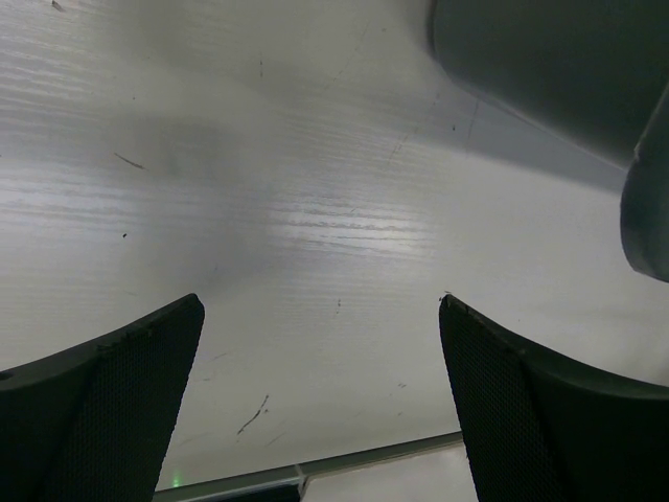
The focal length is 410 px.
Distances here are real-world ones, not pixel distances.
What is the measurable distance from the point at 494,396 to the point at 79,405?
8.8 centimetres

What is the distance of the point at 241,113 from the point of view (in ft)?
0.594

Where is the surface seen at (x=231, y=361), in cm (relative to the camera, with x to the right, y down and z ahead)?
(-6.4, 6.6, 25.5)

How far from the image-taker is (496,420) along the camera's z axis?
9.5 centimetres

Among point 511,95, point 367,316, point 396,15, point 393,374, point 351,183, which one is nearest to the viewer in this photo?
point 511,95

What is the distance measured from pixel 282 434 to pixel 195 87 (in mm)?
254

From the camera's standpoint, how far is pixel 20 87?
145mm

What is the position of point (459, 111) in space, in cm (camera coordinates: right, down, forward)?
(6.8, -7.8, 22.3)

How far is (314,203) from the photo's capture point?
21.9cm

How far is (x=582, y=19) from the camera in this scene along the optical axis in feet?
0.366

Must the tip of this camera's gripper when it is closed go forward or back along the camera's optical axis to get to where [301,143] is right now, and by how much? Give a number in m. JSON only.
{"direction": "forward", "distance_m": 0.049}

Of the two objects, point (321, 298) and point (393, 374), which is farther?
point (393, 374)

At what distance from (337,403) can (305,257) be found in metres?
0.143

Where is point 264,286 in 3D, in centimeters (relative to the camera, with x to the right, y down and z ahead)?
(-4.0, 1.8, 23.5)

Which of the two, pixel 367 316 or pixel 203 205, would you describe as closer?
pixel 203 205

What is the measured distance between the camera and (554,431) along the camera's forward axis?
69 millimetres

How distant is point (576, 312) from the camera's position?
39.1 centimetres

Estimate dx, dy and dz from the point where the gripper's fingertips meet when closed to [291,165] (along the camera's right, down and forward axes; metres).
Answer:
(-0.015, -0.061, 0.053)

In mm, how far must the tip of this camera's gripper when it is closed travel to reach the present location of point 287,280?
92

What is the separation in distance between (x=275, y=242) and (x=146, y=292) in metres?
0.070

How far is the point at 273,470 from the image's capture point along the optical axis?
33.7 cm

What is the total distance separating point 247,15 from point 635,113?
0.454 feet

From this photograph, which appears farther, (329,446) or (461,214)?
(329,446)

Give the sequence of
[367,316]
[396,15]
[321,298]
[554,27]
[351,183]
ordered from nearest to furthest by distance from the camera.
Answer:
[554,27] < [396,15] < [351,183] < [321,298] < [367,316]

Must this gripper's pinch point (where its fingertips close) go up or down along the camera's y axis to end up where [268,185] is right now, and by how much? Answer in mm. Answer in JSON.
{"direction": "up", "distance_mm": 51}

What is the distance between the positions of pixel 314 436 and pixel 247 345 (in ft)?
0.416

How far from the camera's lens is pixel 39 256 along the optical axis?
179 millimetres
